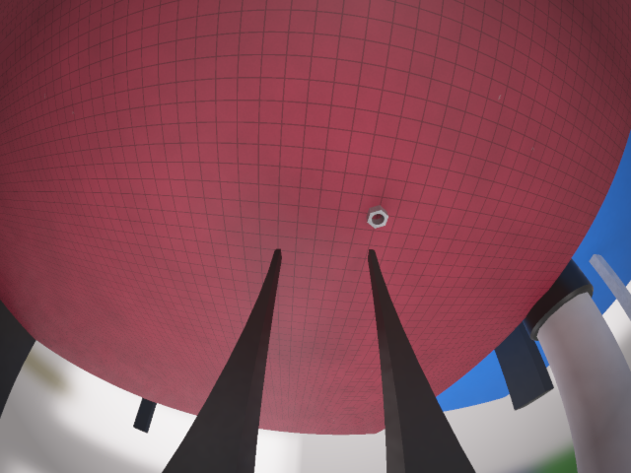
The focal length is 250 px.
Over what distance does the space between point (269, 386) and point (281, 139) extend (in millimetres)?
299

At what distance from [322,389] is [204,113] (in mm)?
315

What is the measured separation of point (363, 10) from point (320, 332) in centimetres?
20.8

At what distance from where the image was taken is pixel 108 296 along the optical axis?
19.1 centimetres

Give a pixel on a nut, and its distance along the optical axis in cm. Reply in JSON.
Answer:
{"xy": [377, 221], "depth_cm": 12.8}

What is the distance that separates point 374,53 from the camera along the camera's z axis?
3.21 inches

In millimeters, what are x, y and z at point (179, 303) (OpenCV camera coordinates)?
(-111, 54, 183)

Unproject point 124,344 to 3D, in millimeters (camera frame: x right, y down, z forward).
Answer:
(-266, 150, 262)

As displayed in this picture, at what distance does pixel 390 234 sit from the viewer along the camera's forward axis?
13.4 cm

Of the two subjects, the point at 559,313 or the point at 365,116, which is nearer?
the point at 365,116

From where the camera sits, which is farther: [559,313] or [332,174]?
[559,313]

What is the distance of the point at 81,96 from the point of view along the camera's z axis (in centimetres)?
8.4

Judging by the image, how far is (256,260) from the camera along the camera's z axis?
0.491 ft

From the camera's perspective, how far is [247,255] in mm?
148

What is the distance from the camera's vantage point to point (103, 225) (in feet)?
0.453

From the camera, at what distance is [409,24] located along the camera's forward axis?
72 millimetres

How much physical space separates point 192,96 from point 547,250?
0.816ft

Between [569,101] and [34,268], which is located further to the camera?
[34,268]
